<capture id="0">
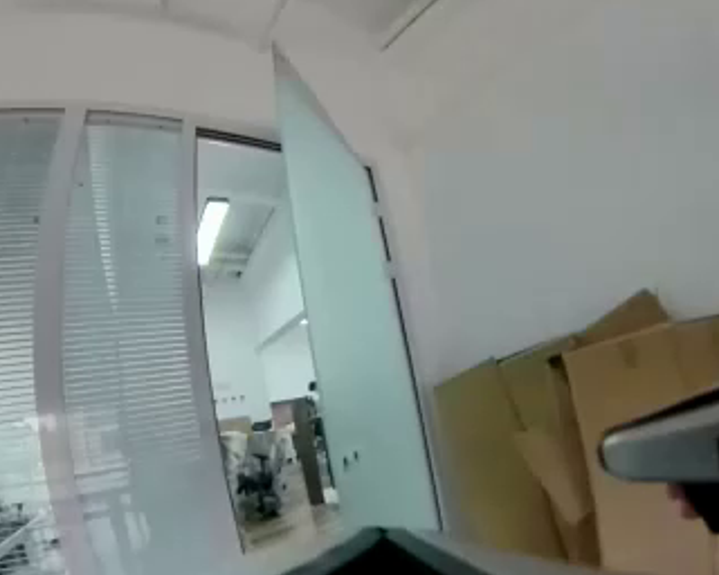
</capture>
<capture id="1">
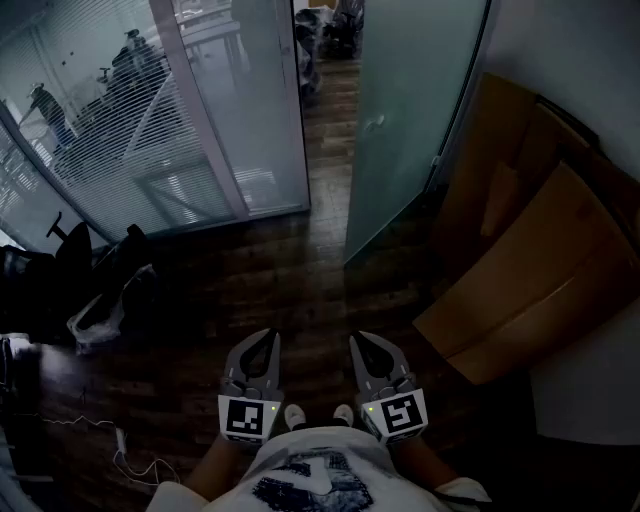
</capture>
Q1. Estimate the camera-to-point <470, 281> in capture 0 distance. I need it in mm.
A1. 1477 mm

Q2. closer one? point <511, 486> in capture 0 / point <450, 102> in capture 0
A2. point <511, 486> in capture 0

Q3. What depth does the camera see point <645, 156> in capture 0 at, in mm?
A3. 973 mm

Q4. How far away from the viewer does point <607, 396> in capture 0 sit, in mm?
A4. 698 mm

